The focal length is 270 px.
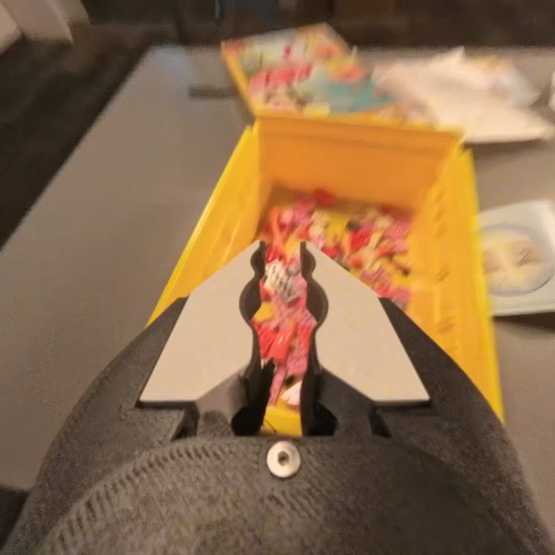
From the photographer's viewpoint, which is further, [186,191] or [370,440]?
[186,191]

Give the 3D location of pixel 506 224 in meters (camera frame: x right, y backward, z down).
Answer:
(0.256, -0.297, -0.060)

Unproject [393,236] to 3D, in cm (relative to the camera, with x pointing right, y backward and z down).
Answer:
(13.7, -31.8, -4.9)

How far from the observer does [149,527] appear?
0.143 ft

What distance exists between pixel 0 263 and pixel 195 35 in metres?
2.755

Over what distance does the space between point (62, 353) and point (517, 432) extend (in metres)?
0.424

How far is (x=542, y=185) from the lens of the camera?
13.55 inches

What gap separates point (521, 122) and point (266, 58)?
0.386 m

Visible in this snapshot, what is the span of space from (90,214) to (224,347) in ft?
1.288

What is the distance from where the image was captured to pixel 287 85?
381mm

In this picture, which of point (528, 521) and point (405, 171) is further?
point (405, 171)

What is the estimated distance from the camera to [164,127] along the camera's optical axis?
46.0 centimetres

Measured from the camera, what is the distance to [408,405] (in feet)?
0.206

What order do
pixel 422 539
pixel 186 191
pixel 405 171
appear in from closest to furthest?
pixel 422 539, pixel 405 171, pixel 186 191

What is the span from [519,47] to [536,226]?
2565 mm

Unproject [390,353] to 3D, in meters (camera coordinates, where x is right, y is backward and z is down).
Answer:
(0.031, -0.075, 0.021)

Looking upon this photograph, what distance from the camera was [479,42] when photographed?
186.8 centimetres

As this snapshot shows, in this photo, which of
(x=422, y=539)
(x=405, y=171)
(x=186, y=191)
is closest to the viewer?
(x=422, y=539)

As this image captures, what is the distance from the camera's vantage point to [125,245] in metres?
0.345

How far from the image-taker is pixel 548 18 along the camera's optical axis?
197.2 centimetres

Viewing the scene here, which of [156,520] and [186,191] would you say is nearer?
[156,520]

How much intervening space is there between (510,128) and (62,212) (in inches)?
24.35

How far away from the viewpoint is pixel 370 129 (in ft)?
0.911
